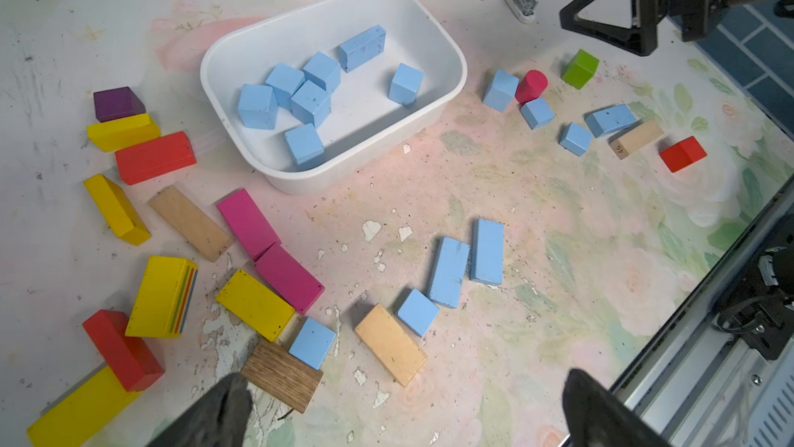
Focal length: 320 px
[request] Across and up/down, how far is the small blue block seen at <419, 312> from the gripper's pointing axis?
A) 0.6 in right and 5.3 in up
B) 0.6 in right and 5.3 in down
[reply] B) 0.6 in right and 5.3 in down
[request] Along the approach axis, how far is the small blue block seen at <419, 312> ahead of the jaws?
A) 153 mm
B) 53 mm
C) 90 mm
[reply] A) 153 mm
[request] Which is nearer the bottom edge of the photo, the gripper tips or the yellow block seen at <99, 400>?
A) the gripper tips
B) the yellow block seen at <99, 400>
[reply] B) the yellow block seen at <99, 400>
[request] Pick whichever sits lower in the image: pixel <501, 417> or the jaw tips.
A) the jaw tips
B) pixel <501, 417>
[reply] B) pixel <501, 417>
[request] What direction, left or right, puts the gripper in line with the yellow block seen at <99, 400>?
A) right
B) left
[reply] B) left
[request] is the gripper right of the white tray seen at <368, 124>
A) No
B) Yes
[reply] B) Yes
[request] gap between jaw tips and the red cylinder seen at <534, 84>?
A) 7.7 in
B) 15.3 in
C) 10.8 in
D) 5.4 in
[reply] B) 15.3 in
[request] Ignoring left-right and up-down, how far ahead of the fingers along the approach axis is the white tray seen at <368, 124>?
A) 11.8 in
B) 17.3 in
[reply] A) 11.8 in
